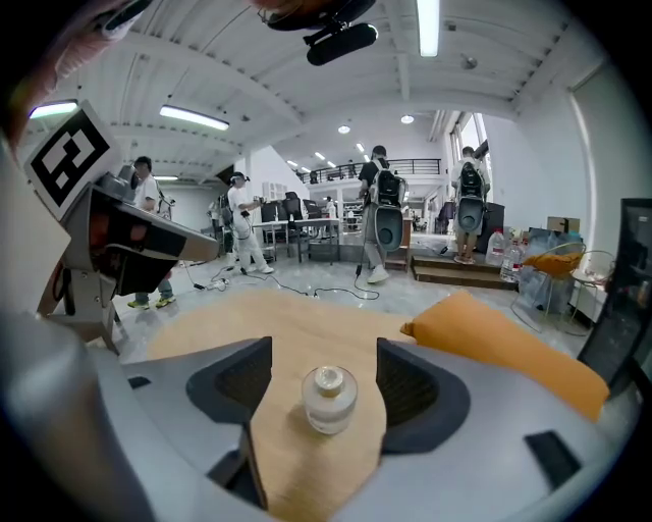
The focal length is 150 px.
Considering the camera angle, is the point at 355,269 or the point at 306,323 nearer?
the point at 306,323

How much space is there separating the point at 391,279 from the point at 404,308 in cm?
63.6

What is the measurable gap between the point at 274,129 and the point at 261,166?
120.5 centimetres

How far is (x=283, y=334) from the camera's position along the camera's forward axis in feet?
1.077

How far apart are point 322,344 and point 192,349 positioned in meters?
0.302

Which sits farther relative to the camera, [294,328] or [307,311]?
[307,311]

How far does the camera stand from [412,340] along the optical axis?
11.10 inches

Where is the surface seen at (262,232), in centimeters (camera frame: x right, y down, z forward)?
(-146.3, -69.2, 341.0)

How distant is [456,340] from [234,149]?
4497mm

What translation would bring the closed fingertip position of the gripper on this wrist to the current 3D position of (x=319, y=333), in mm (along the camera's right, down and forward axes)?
(-6, 109, 223)

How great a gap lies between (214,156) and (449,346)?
5.162 metres

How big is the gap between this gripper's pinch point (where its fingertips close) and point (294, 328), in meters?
0.274

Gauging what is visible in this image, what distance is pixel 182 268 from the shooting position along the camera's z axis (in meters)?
2.669

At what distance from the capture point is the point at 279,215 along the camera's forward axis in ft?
10.285

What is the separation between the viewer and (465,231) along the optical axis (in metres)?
1.522

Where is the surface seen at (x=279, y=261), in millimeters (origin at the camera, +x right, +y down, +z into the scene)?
(-858, -20, 2843)

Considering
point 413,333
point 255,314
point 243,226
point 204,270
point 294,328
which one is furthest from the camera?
point 204,270

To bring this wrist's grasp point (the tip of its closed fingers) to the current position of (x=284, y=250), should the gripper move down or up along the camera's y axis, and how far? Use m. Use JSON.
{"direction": "up", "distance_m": 0.322}

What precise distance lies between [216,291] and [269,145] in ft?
10.129

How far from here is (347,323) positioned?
36.2 centimetres

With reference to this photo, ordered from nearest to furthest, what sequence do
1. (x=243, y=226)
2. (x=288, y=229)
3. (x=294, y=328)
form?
(x=294, y=328)
(x=243, y=226)
(x=288, y=229)

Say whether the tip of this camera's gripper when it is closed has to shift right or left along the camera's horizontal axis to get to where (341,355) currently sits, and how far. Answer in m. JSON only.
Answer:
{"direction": "right", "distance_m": 0.039}

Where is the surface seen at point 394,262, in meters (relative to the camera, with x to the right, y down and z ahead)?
(0.996, 0.000, 2.078)

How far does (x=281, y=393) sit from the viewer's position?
190 mm

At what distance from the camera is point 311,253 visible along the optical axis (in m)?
2.836

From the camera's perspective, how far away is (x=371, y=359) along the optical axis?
0.251 metres

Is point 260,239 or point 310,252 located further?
point 260,239
